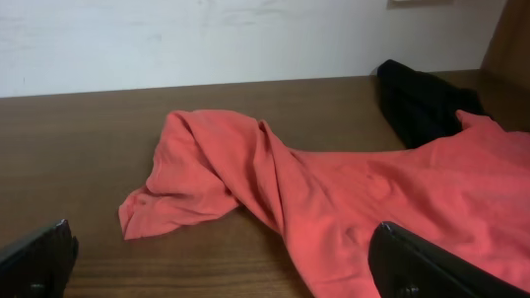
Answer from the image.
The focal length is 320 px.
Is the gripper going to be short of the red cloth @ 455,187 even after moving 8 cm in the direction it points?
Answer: yes
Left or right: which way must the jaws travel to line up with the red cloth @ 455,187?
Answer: right
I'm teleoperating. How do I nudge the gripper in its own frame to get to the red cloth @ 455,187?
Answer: 22.3 cm to the right, then 11.5 cm down, then 17.9 cm forward
